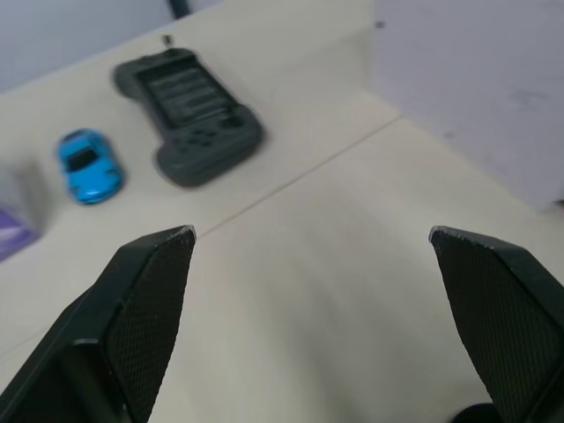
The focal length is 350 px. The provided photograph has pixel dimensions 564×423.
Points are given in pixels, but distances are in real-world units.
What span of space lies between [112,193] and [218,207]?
0.099 metres

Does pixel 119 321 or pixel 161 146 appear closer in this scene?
pixel 119 321

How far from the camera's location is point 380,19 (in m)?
0.274

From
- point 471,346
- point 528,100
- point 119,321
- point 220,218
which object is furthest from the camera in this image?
point 220,218

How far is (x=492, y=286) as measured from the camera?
0.234ft

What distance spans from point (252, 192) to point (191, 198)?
0.169 feet

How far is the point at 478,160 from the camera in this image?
0.861ft

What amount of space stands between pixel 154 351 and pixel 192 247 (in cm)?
3.4

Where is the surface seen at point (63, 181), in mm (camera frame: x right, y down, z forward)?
(-208, -26, 326)

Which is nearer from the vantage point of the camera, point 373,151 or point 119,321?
point 119,321

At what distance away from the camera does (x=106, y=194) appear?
0.299 meters

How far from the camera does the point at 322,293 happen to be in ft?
0.734

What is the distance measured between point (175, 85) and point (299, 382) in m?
0.297

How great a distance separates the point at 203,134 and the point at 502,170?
0.233m

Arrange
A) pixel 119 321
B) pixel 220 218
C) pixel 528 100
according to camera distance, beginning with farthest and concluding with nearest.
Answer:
pixel 220 218
pixel 528 100
pixel 119 321

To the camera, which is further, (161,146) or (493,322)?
(161,146)

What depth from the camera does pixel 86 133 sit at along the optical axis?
0.329m

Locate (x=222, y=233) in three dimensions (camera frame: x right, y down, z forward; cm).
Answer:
(-4.7, 1.9, 27.7)

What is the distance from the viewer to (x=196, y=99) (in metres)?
0.334

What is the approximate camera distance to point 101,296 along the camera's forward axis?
0.198 ft

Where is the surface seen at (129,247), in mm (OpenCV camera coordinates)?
(-32, 8, 74)

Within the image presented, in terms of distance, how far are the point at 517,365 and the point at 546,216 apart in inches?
8.87

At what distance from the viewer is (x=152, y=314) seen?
0.069 meters
